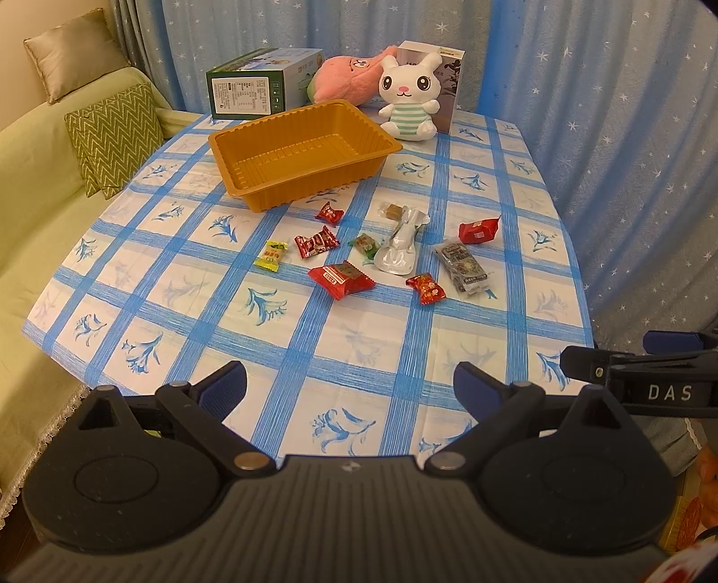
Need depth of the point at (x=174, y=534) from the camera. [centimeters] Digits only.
3.7
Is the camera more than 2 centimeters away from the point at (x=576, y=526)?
yes
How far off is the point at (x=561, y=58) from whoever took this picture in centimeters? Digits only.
54.9
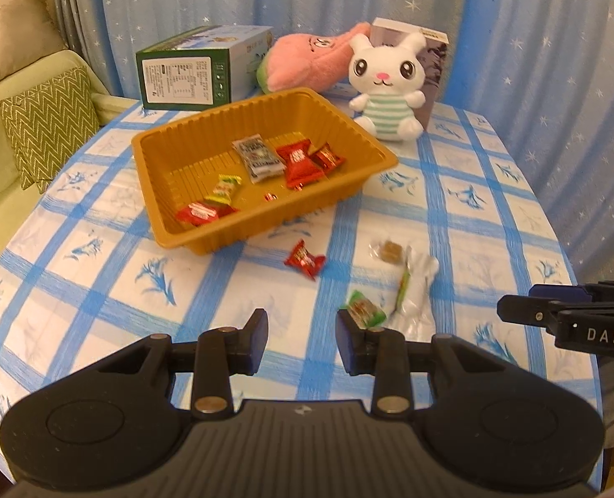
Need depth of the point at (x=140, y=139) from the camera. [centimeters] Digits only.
34.2
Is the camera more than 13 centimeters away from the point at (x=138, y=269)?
yes
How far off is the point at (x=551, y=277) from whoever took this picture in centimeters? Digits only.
32.5
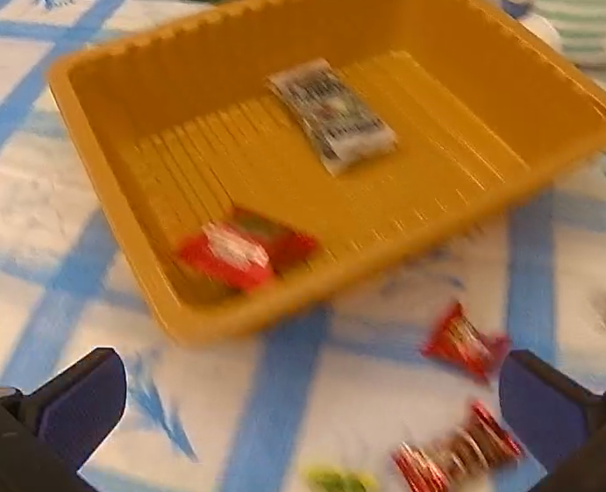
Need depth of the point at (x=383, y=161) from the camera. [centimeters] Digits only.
39.5
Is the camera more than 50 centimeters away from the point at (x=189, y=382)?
no
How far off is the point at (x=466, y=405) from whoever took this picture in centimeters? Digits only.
29.5
